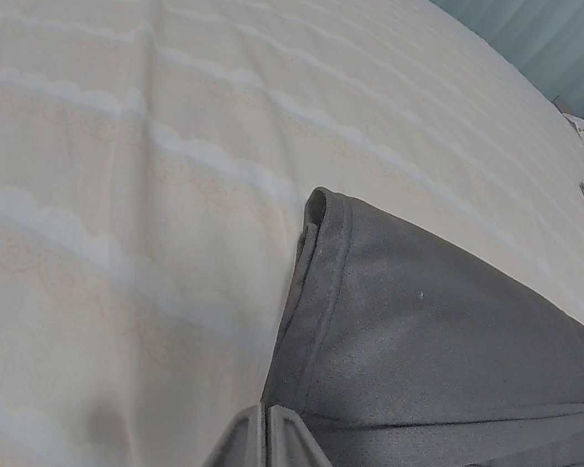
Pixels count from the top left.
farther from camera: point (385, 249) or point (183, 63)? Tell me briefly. Point (183, 63) lies farther out.
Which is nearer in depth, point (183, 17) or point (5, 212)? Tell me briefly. I'd say point (5, 212).
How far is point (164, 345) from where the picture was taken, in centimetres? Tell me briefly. Somewhere near 9.7cm.
